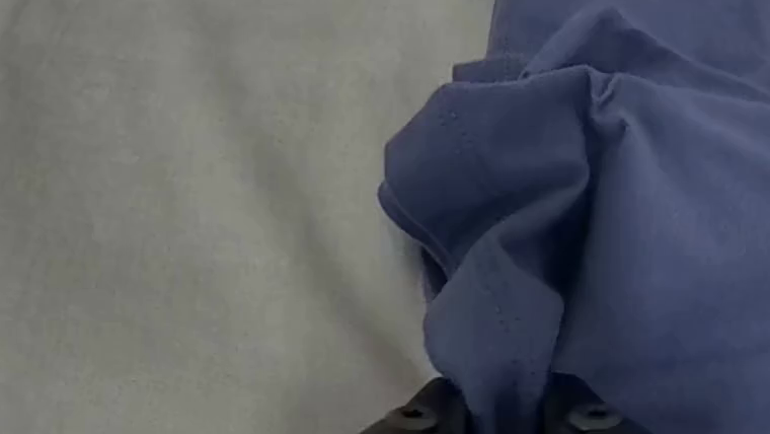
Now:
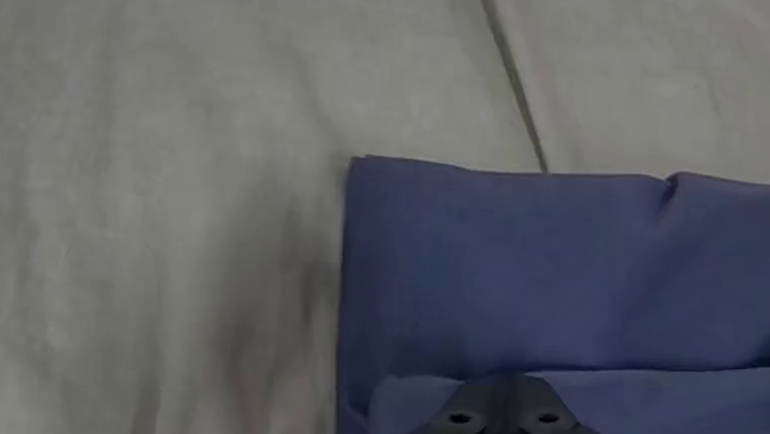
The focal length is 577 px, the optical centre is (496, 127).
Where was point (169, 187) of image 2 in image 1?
[129, 385]
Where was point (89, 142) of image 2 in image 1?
[47, 315]
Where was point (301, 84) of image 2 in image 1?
[306, 220]
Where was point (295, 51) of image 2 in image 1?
[303, 164]
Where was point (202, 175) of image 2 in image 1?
[167, 372]
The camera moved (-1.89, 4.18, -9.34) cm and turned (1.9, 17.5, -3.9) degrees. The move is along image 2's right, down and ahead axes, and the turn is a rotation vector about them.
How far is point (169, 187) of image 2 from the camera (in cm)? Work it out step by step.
Same point in image 1: (129, 385)
Lens distortion: too large to triangulate
Estimated depth ~ 17.7 cm
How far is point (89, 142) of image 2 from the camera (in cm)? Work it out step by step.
Same point in image 1: (47, 315)
Lens distortion: too large to triangulate
Estimated depth ~ 17.4 cm
